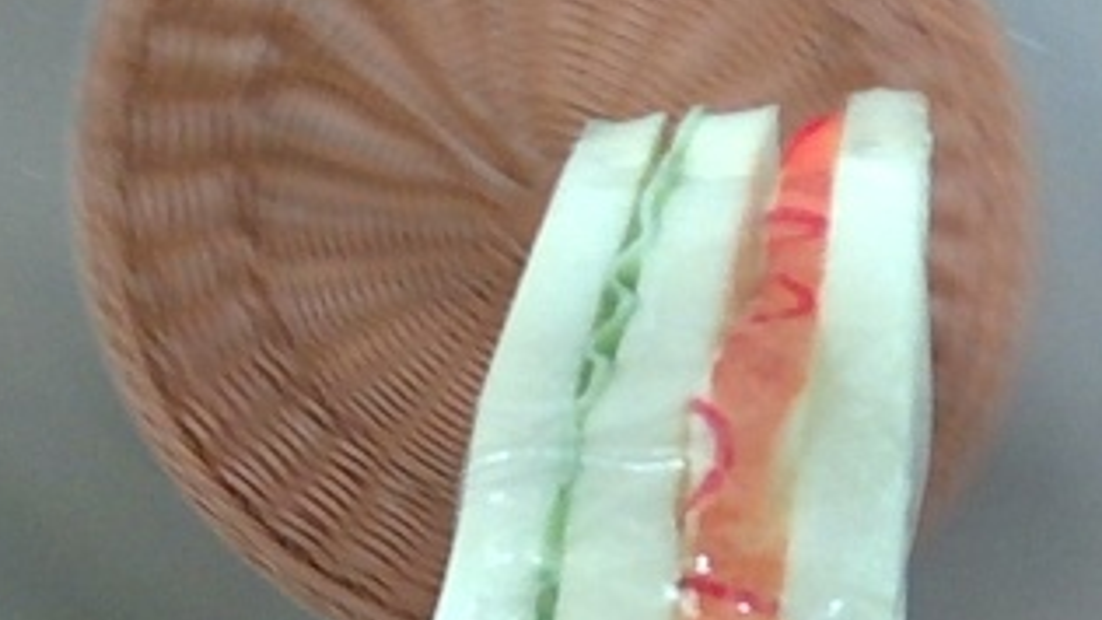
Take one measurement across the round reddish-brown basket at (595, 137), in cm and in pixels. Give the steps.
True span ≈ 28.7 cm
Edges: (90, 275), (995, 28)
Span in the image = √((995 - 90)² + (275 - 28)²) = 938 px
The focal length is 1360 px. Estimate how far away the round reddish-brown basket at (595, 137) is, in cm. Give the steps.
Distance from the camera = focal length · true span / span in the image = 1360 · 28.7 / 938 = 41.6 cm
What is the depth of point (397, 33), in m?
0.44
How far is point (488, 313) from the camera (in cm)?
45.7
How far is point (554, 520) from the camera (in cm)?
14.3
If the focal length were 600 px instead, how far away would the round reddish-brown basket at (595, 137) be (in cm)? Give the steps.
Distance from the camera = focal length · true span / span in the image = 600 · 28.7 / 938 = 18.4 cm
